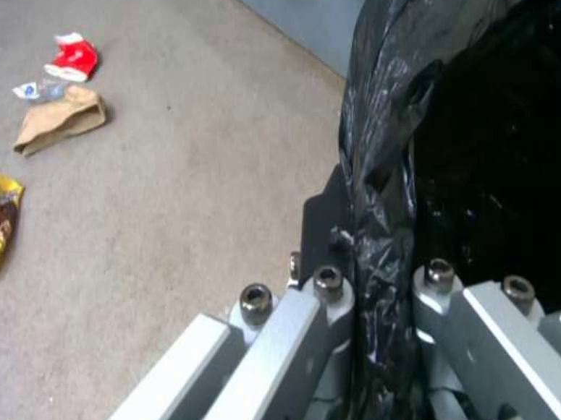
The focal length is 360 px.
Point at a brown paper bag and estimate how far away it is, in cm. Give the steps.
Pixel: (77, 113)
Endpoints: (20, 132), (101, 98)
Size in the image = sqrt((101 - 20)**2 + (132 - 98)**2) = 88 px
Actual size ~ 18.0 cm
Distance = focal length * actual size / size in the image = 360 * 18.0 / 88 = 73.6 cm
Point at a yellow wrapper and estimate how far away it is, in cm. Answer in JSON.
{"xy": [2, 191], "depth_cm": 67.8}
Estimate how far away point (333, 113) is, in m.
0.645
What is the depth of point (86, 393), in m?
0.479
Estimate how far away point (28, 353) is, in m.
0.524
